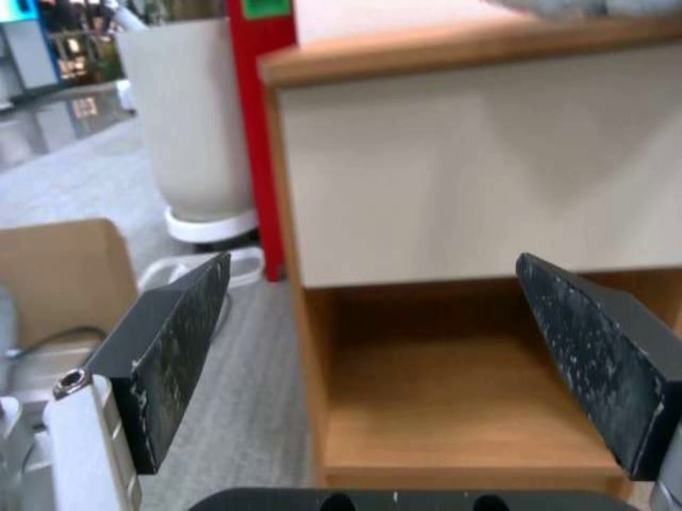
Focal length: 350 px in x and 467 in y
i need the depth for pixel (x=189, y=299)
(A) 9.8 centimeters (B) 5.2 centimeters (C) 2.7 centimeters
A

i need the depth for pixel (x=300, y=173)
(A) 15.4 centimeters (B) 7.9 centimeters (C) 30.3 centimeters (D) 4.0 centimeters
C

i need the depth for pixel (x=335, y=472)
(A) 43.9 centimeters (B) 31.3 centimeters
A

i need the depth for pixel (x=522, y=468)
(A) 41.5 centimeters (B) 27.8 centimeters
A

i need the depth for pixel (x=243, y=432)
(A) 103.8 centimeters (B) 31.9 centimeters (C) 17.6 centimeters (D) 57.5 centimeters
D

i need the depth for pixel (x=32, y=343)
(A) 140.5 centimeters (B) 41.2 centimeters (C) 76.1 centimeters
C

